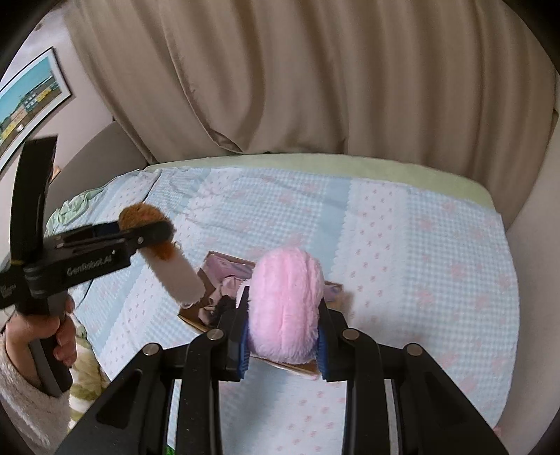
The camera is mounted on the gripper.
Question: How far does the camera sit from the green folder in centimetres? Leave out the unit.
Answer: not found

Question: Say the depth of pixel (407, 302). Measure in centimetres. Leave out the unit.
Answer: 38.5

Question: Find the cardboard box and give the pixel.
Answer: (210, 276)

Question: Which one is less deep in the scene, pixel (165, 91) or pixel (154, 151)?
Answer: pixel (165, 91)

